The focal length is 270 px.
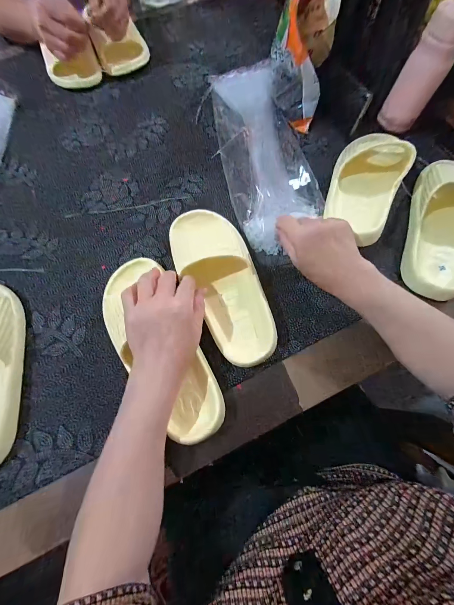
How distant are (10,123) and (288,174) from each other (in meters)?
0.53

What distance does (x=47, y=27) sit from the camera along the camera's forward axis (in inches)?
19.29

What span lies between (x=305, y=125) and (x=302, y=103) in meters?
0.04

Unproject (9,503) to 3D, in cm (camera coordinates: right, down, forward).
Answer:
(-24.3, 22.5, 30.3)

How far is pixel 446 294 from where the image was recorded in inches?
13.85

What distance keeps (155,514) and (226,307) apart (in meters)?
0.24

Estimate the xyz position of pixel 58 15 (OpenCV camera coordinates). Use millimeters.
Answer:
(-305, -520, 490)

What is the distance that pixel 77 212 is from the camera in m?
0.46

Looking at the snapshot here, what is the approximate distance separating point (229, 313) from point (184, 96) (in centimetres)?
48.7

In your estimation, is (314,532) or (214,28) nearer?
(314,532)

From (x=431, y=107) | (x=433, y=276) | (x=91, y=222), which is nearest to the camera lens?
(x=433, y=276)

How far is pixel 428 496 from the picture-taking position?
0.741 ft

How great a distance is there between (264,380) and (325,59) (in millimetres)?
529

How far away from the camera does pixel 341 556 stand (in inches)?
9.35

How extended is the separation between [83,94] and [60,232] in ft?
1.12

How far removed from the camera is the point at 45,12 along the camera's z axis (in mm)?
479

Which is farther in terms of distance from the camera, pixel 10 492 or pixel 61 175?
pixel 61 175

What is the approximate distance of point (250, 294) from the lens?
1.165ft

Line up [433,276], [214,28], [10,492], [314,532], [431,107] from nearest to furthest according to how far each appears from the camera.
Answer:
[314,532]
[10,492]
[433,276]
[431,107]
[214,28]

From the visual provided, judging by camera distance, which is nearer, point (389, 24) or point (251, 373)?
point (251, 373)

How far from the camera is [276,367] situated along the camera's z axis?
353 mm

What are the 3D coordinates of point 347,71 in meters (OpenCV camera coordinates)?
(0.213, -0.409, 0.479)

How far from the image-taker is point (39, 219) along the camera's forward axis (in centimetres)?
45.3
